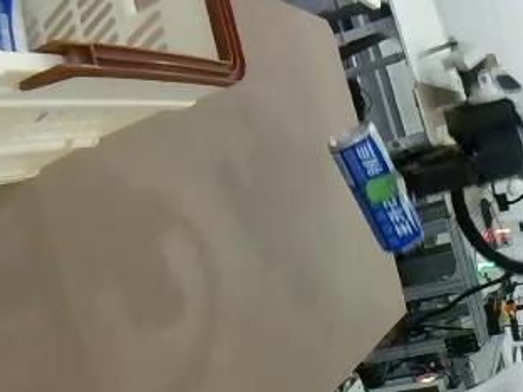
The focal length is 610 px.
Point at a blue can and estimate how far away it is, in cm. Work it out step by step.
Pixel: (361, 154)
Edge pixels: (348, 132), (408, 248)
Apparent size = sqrt((408 - 348)**2 + (248 - 132)**2) = 131 px
Physical size ~ 13.6 cm
Distance = focal length * physical size / apparent size = 610 * 13.6 / 131 = 63.3 cm
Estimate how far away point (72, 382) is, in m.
0.429
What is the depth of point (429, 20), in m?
3.198
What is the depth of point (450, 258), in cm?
302.8
